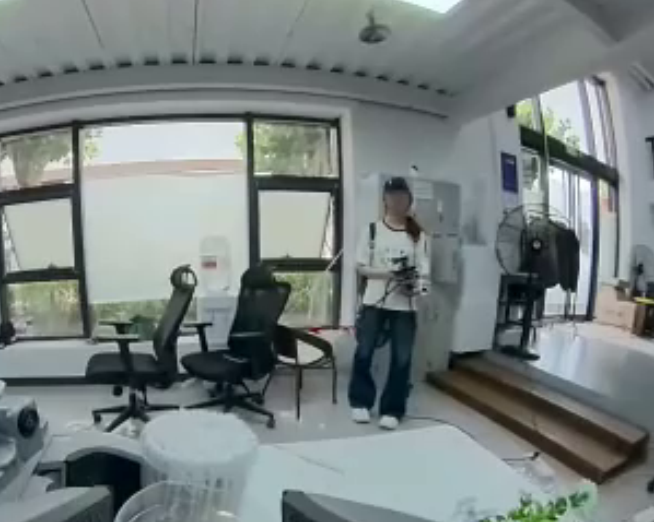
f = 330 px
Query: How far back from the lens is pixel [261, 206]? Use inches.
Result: Approximately 130.9 inches
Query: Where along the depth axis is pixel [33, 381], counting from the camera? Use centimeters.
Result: Approximately 205.8 centimeters
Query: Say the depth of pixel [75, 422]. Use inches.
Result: Approximately 64.6 inches
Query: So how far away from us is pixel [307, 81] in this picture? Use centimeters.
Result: Approximately 309.6 centimeters
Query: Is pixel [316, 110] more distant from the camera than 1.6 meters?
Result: Yep
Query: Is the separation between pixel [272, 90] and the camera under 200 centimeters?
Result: Nope
